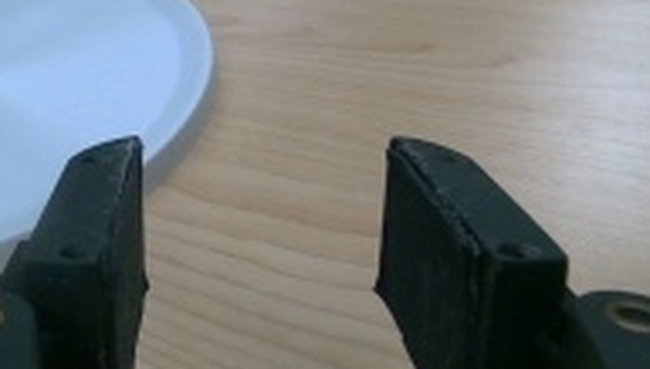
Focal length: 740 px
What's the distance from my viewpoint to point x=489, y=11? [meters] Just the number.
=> 0.325
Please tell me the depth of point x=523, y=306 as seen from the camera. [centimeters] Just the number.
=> 8.0
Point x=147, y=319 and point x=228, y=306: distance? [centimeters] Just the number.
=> 2.3
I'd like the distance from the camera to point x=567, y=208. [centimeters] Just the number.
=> 23.2
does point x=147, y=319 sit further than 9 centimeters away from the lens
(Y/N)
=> Y
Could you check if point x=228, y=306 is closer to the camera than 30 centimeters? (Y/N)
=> Y
